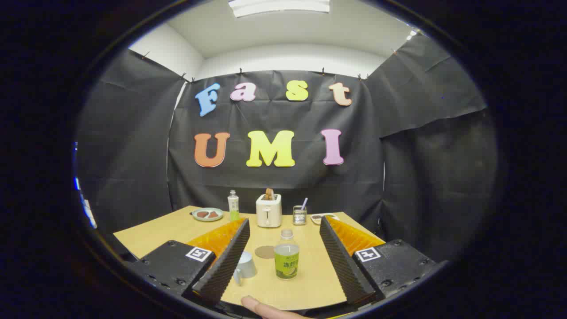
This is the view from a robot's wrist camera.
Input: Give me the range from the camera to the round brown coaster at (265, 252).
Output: It's 41.7 centimetres away.
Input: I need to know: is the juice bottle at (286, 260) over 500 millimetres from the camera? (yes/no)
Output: no
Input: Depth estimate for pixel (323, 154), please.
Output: Maybe 100.6 centimetres.
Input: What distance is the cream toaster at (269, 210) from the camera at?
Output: 66.8 centimetres.
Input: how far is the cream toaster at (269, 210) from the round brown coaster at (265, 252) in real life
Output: Just about 27.2 centimetres.
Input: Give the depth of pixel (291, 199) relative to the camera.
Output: It's 96.9 centimetres away.
